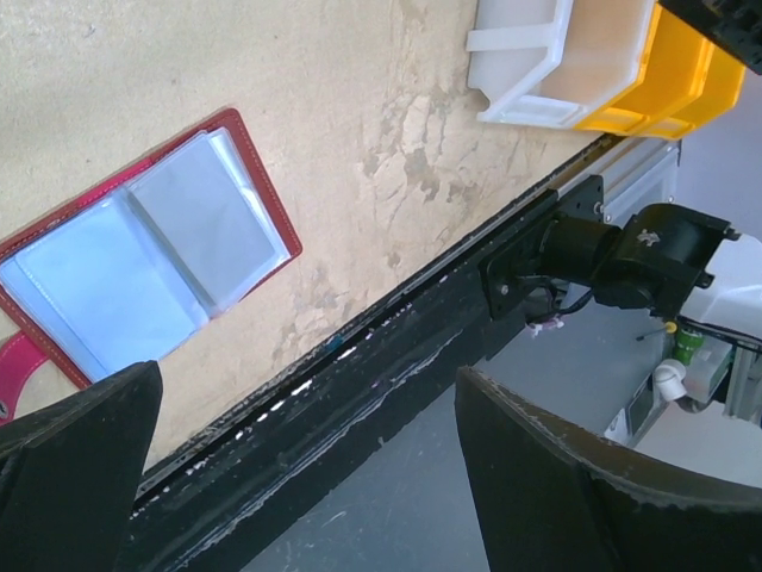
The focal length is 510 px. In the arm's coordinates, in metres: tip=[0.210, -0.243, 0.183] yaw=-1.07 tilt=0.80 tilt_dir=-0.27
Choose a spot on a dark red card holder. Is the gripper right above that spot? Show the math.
Dark red card holder: pixel (29, 350)
Going straight down, the gripper lands at: (135, 260)
Offset right in the image ~ -0.055 m
Offset up in the image ~ -0.043 m
Image right, in the arm's axes = (cos(yaw), sin(yaw)) = (cos(-1.07), sin(-1.07)) = (0.480, -0.877)
Image up, in the arm's axes = (-sin(yaw), cos(yaw)) = (0.877, 0.480)
Move = offset right * image right + offset up * image up = -0.055 * (0.480, -0.877) + (-0.043) * (0.877, 0.480) = (-0.064, 0.028) m
Target = tip + move = (0.210, -0.243) + (-0.064, 0.028) = (0.146, -0.215) m
Distance to move = sqrt((-0.064)**2 + 0.028**2) = 0.070 m
Lined up (within 0.02 m)? 0.070 >= 0.02, so no
